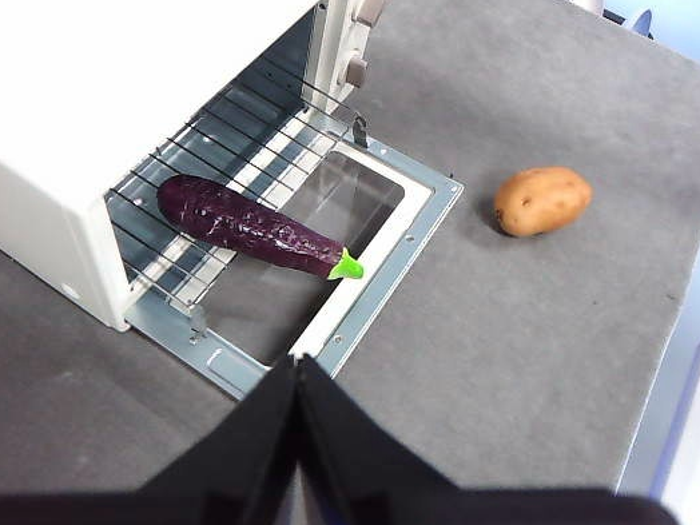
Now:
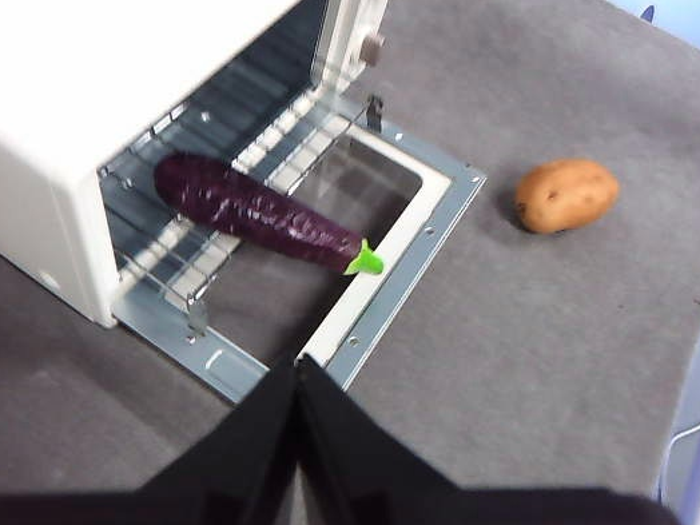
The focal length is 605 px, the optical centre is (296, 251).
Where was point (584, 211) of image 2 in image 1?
[557, 215]
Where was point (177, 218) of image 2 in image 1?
[180, 234]
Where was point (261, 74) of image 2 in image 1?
[256, 99]
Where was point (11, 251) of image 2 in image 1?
[37, 267]
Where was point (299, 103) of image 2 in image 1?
[291, 125]
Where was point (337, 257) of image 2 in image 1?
[320, 264]
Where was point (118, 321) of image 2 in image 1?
[130, 326]
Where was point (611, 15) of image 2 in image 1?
[594, 25]
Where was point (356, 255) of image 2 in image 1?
[336, 262]
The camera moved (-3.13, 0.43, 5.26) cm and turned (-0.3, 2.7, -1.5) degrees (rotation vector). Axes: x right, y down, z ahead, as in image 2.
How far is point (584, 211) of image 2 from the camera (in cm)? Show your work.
Same point in image 1: (557, 215)
Lens distortion: small
Without the rotation = (557, 215) rotated by (0.3, -2.7, 1.5) degrees = (525, 219)
Shift in x = 525 − 584 = -59 px
Pixels from centre = 525 − 296 = 229 px
Depth = (focal length × move right − pixels from centre × move ahead) / shift = (605 × (-3.13) − 229 × 5.26) / (-59) = (-1893.65 − 1204.54) / (-59) = -3098.19 / (-59) = 52.5 cm
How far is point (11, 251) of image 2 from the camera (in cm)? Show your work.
Same point in image 1: (37, 267)
Lens distortion: small
Without the rotation = (37, 267) rotated by (0.3, -2.7, 1.5) degrees = (2, 257)
Shift in x = 2 − 11 = -9 px, too small to triangulate
Estimated depth ≈ 41.9 cm
